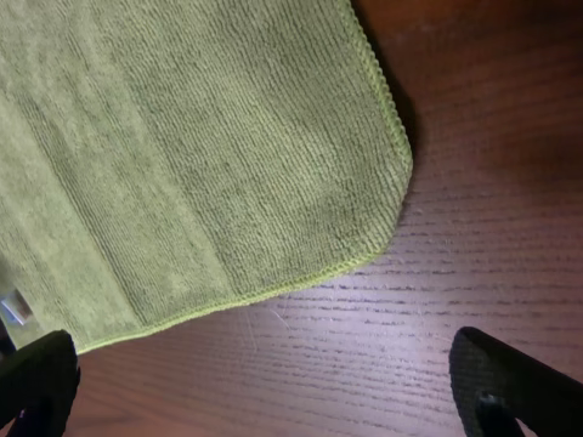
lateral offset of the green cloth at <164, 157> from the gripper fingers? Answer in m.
left: 0.042 metres
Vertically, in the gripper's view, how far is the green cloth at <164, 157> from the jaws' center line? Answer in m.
up: 0.022 metres
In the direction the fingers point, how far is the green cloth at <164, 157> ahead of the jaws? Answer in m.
about 0.099 metres
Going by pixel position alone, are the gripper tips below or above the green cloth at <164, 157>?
below
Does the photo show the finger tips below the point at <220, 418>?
no
